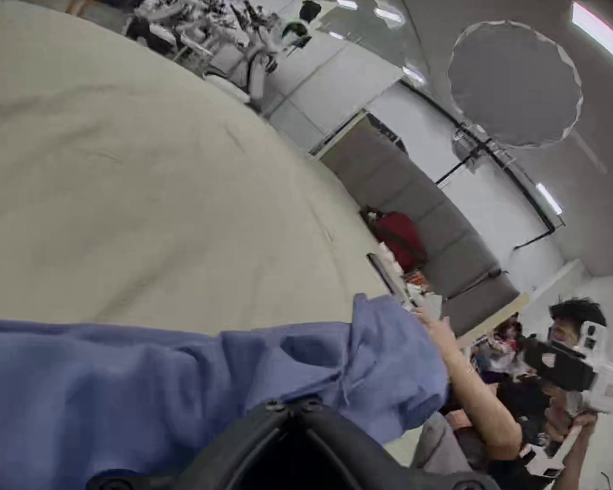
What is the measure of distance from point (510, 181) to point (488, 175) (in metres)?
0.631

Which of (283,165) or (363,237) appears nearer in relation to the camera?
(283,165)

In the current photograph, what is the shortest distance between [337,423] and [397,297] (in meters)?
0.577

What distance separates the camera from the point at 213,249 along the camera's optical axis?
19.5 cm

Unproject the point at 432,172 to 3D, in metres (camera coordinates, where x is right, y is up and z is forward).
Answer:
(3.428, 2.036, 6.286)

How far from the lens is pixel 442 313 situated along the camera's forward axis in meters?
0.863

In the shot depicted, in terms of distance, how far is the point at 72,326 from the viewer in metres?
0.075

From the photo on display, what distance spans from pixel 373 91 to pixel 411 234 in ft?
7.800

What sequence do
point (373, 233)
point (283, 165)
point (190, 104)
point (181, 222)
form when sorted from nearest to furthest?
point (181, 222)
point (190, 104)
point (283, 165)
point (373, 233)

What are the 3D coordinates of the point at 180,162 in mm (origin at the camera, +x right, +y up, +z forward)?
(-135, 93, 246)

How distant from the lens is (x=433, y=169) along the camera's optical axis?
6.277 m

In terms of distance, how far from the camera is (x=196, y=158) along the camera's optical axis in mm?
280

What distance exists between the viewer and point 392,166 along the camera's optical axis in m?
1.115

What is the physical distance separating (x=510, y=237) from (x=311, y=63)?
5937 mm

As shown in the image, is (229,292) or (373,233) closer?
(229,292)

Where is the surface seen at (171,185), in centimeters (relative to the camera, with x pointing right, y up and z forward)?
(-12.1, 5.7, 20.6)

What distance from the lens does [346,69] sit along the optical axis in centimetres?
272.4

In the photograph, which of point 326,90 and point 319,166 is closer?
point 319,166

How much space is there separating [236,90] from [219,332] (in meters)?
2.562

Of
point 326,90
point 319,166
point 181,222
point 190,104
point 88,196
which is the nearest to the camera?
point 88,196

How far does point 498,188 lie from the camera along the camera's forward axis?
5331mm

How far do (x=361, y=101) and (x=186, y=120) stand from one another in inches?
109.76

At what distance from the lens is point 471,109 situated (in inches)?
46.76
